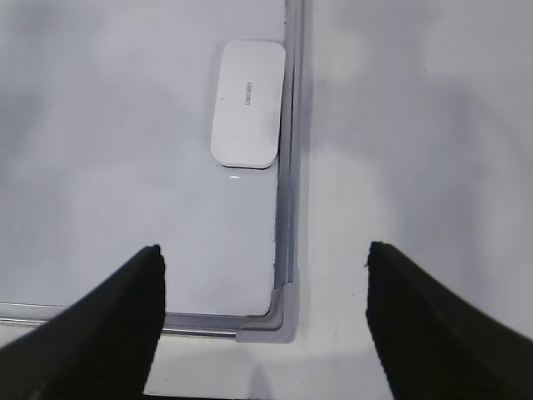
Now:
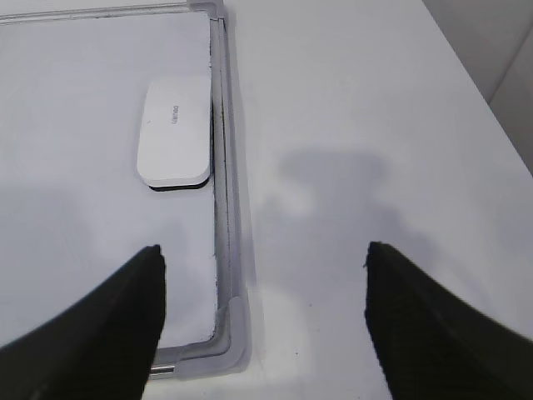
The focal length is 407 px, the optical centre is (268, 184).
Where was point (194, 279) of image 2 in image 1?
[255, 259]
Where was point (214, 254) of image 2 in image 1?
[274, 239]
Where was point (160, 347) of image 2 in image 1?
[225, 314]
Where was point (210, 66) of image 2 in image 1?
[284, 25]
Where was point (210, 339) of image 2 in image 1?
[265, 314]
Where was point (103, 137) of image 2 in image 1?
[178, 102]
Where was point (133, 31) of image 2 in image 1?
out of view
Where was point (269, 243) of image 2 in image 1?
[323, 233]
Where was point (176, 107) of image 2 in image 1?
[249, 84]
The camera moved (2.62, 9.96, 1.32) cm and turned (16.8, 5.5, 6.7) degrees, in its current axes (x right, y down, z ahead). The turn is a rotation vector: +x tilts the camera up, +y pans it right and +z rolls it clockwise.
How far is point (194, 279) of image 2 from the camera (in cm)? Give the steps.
Same point in image 1: (255, 259)
Lens distortion: small
With the camera's turn undone = (255, 259) rotated by (-16.8, -5.5, -6.7) degrees = (229, 398)
Disparity in y = 398 - 279 = 119 px
Pixels from centre = 398 - 184 = 214 px
Depth = (focal length × move down - pixels from centre × move ahead) / disparity = (407 × 9.96 - 214 × 1.32) / 119 = (4053.72 - 282.48) / 119 = 3771.24 / 119 = 31.7 cm
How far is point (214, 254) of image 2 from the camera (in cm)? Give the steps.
Same point in image 1: (274, 239)
Lens distortion: small
With the camera's turn undone = (274, 239) rotated by (-16.8, -5.5, -6.7) degrees = (248, 371)
Disparity in y = 371 - 254 = 117 px
Pixels from centre = 371 - 184 = 187 px
Depth = (focal length × move down - pixels from centre × move ahead) / disparity = (407 × 9.96 - 187 × 1.32) / 117 = (4053.72 - 246.84) / 117 = 3806.88 / 117 = 32.5 cm
